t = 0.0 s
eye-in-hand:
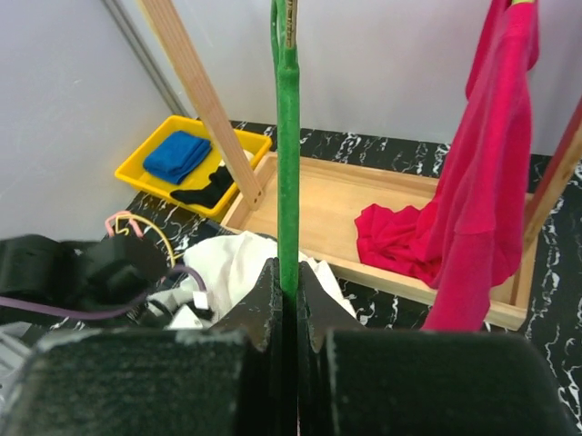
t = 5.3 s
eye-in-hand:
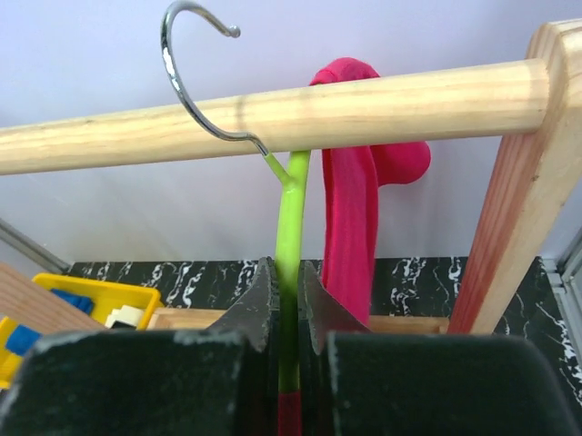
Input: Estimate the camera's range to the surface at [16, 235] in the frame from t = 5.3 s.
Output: Roughly 84.1 cm.
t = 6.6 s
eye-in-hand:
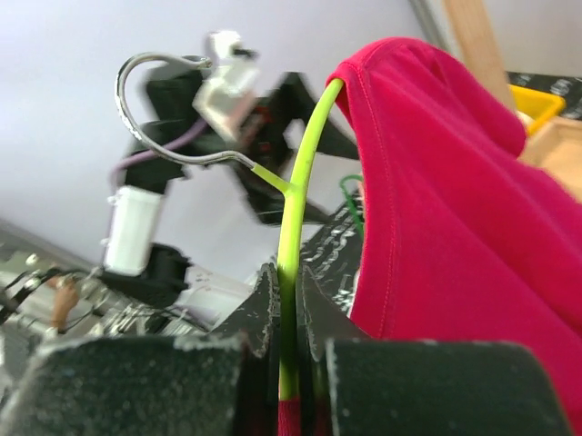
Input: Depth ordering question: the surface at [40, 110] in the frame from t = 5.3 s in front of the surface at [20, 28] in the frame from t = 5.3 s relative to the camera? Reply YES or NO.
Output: NO
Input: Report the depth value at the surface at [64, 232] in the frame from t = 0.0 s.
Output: Depth: 86.9 cm.
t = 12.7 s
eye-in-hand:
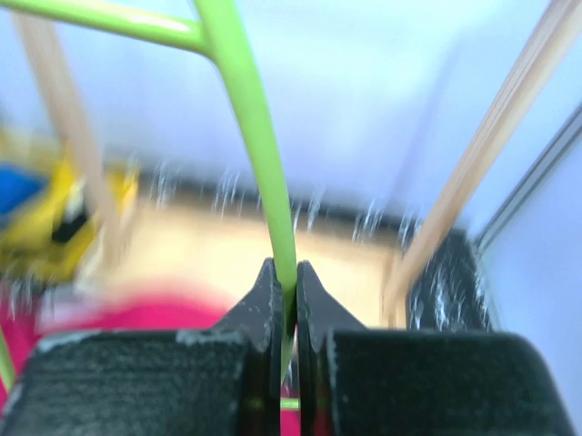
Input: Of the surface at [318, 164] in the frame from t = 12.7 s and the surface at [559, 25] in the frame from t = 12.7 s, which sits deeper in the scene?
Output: The farther one is the surface at [318, 164] in the frame from t = 12.7 s.
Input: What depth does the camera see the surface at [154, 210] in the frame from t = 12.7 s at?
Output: 74.1 cm from the camera.
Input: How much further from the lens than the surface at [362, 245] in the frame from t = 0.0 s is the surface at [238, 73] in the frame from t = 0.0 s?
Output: My estimate is 20.2 cm.
